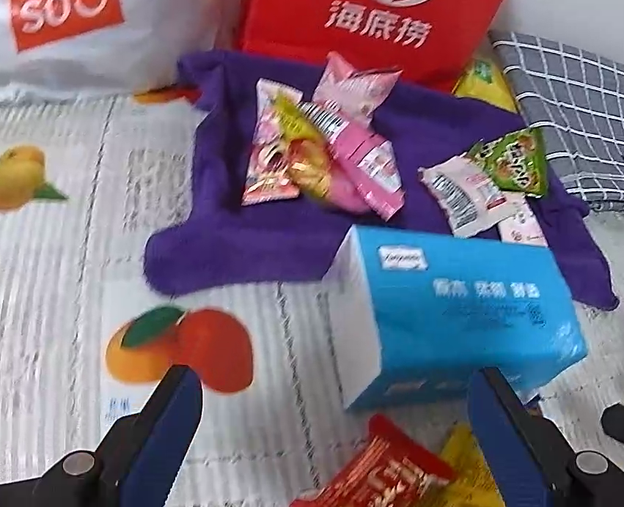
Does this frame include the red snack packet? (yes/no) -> Yes
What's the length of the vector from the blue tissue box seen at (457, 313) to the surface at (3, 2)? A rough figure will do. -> 374mm
